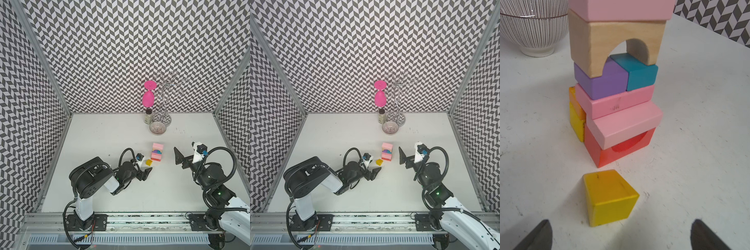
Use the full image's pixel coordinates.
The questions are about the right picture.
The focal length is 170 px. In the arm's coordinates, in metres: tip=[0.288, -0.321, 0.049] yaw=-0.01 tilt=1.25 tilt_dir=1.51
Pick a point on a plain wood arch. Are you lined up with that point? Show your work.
Plain wood arch: at (590, 41)
Spot straight below the gripper: (611, 247)
Gap right in the picture ≈ -0.024 m
Gap up in the picture ≈ 0.076 m
Picture right, in the arm's axes = (cos(yaw), sin(yaw)) = (cos(-0.01), sin(-0.01)) = (1.000, -0.010)
Picture up, in the arm's axes = (-sin(yaw), cos(yaw)) = (0.010, 1.000)
Move = gap right · picture right + gap up · picture up = -0.024 · (1.000, -0.010) + 0.076 · (0.010, 1.000) = (-0.023, 0.076) m
Goal = tip + move = (0.288, -0.321) + (-0.023, 0.076) = (0.265, -0.245) m
Length of the move = √((-0.023)² + 0.076²) = 0.079 m
Lined up (within 0.02 m)? 0.079 ≥ 0.02, so no
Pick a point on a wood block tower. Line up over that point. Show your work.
Wood block tower: at (616, 73)
Spot straight below the gripper: (611, 247)
Gap right in the picture ≈ -0.005 m, ignoring height (the point only appears right of the landing spot because of the viewpoint)
Gap up in the picture ≈ 0.084 m
Picture right, in the arm's axes = (cos(yaw), sin(yaw)) = (cos(-0.01), sin(-0.01)) = (1.000, -0.010)
Picture up, in the arm's axes = (-sin(yaw), cos(yaw)) = (0.010, 1.000)
Move = gap right · picture right + gap up · picture up = -0.005 · (1.000, -0.010) + 0.084 · (0.010, 1.000) = (-0.004, 0.084) m
Goal = tip + move = (0.288, -0.321) + (-0.004, 0.084) = (0.284, -0.237) m
Length of the move = √((-0.004)² + 0.084²) = 0.084 m
Lined up before moving (within 0.02 m)? 0.084 ≥ 0.02, so no
